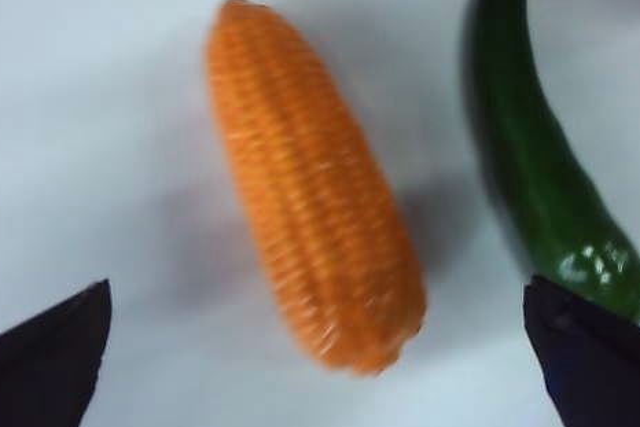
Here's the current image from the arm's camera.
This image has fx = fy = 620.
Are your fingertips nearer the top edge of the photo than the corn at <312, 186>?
No.
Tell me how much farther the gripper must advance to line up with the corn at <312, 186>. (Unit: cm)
The corn at <312, 186>: 6.3 centimetres.
